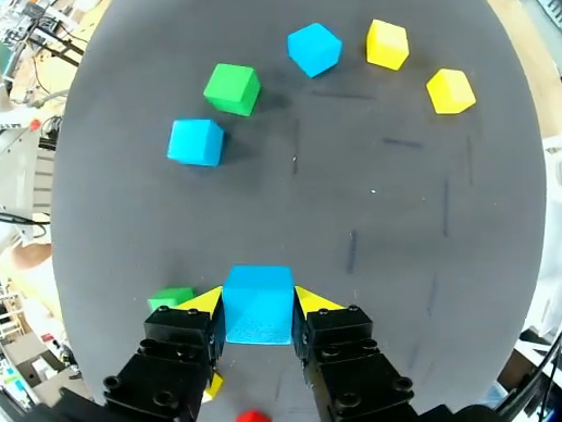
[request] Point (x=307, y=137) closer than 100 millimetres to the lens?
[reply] No
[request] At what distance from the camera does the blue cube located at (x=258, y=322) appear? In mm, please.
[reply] 93
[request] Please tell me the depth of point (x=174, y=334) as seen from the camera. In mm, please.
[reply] 64
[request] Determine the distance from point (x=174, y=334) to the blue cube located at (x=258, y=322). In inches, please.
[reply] 1.5
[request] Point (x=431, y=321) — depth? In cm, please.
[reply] 15.7
